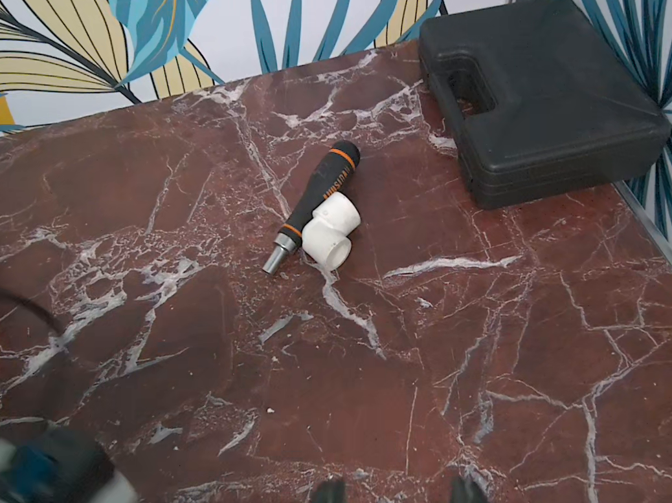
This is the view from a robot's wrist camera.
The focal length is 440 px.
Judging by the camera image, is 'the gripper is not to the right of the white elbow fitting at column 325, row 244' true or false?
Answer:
false
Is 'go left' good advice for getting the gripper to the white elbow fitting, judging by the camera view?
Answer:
yes
